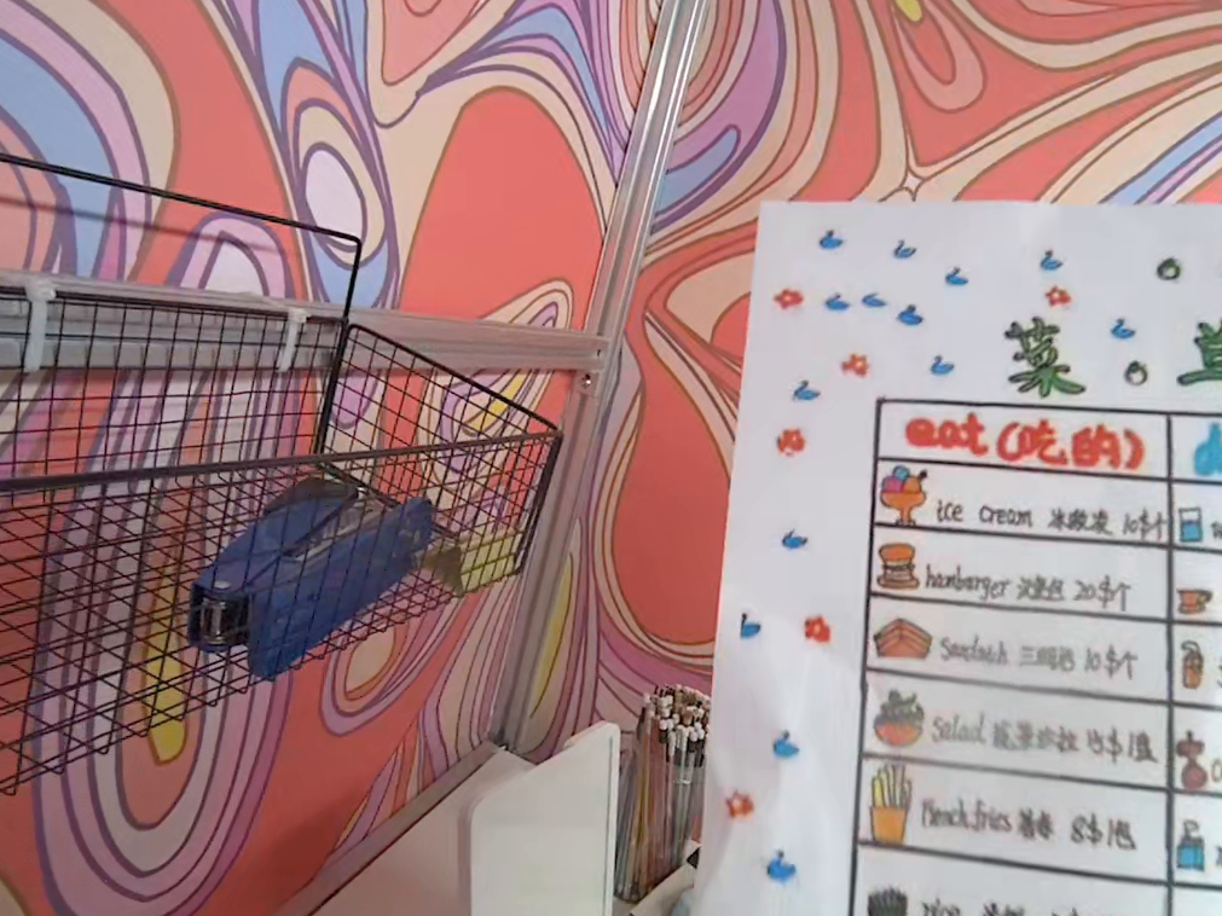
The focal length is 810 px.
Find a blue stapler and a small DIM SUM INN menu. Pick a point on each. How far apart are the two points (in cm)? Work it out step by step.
Blue stapler: at (329, 545), depth ~ 35.1 cm
Small DIM SUM INN menu: at (1087, 424), depth ~ 19.0 cm
Gap in the image plane ~ 25.5 cm
Depth gap = 35.1 - 19.0 = 16.1 cm
Total distance = sqrt(gap in the image plane**2 + depth gap**2) = sqrt(25.5**2 + 16.1**2) = 30.2 cm
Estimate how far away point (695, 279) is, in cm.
84.0
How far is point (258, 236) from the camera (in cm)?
46.0
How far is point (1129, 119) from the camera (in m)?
0.700
